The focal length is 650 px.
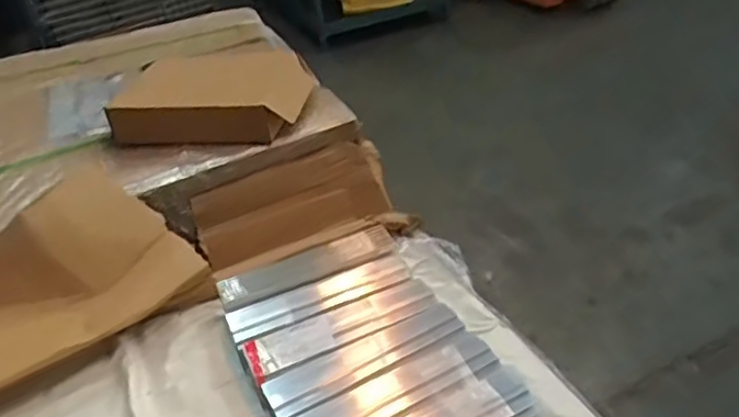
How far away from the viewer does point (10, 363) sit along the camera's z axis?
3.410 ft

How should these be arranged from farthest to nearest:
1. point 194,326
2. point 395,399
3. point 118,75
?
point 118,75, point 194,326, point 395,399

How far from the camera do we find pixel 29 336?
1.07 metres

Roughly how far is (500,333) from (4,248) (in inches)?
35.14

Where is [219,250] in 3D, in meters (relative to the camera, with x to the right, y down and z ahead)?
(-0.316, 0.089, 1.360)

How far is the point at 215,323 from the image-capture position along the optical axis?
113.1cm

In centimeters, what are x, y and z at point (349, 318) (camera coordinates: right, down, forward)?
(-3.3, 18.2, 106.4)

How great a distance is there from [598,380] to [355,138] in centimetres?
108.0

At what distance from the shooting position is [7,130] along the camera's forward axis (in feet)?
4.79

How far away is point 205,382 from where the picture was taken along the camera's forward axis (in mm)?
1043

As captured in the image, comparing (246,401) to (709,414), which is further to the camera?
(709,414)

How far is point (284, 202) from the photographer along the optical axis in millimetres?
1370

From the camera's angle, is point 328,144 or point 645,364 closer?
point 328,144

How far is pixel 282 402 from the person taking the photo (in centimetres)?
105.0

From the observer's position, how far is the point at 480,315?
1.12 metres

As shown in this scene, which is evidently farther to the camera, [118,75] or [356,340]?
[118,75]

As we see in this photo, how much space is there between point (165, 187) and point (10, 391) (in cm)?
43.9

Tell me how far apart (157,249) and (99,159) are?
257 millimetres

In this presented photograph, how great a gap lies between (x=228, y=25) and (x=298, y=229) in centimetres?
78.3

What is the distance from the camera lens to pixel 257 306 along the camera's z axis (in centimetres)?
111.8

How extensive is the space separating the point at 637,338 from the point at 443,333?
108.3 cm

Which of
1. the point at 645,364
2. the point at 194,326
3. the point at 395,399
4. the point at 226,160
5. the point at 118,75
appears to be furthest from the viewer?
the point at 645,364

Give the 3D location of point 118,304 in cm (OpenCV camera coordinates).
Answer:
(-43.6, 16.7, 112.3)
